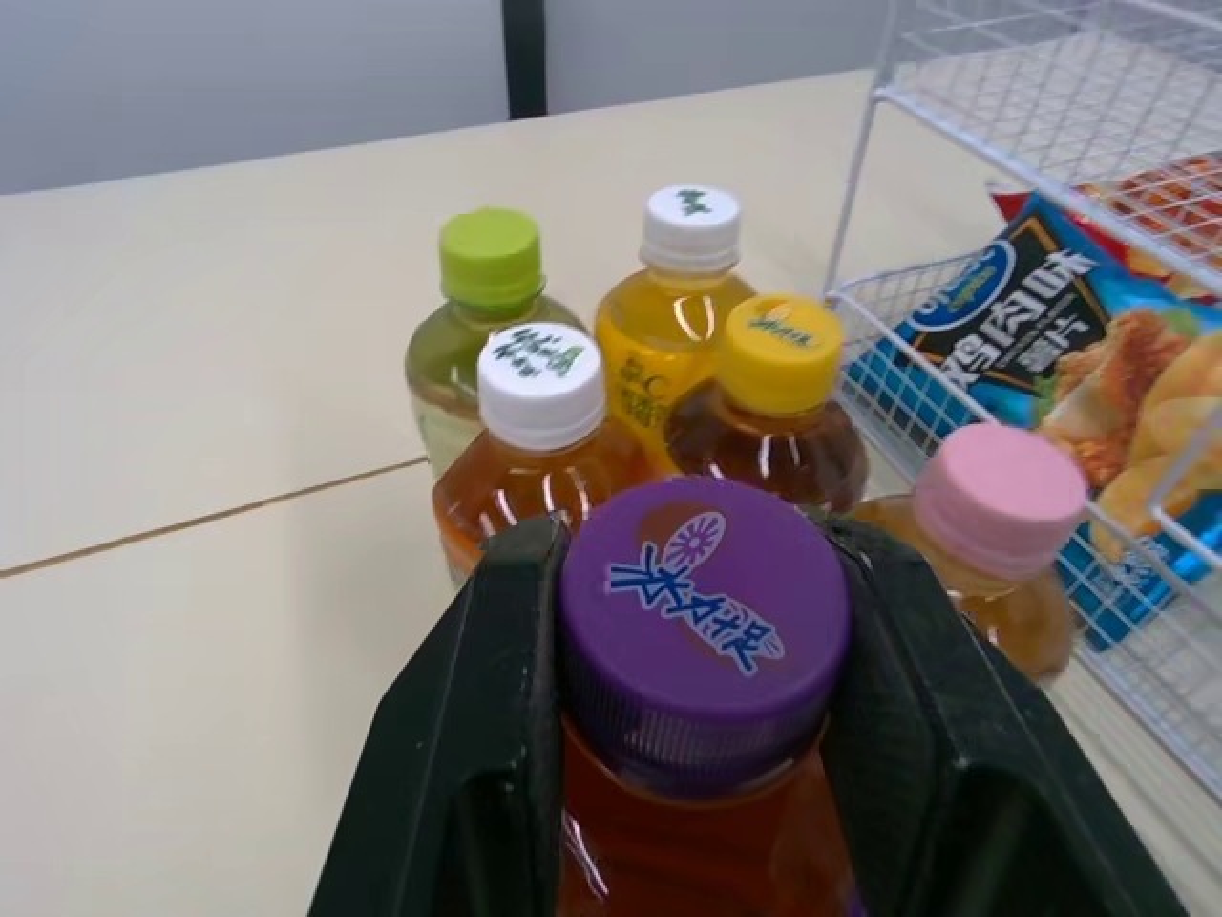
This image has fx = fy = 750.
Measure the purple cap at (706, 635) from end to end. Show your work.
Real size ≈ 3.5 cm
Edge pixels: (706, 478), (706, 795)
Apparent size = 795 − 478 = 317 px
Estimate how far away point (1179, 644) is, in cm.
31.4
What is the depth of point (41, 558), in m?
0.33
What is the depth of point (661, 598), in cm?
7.7
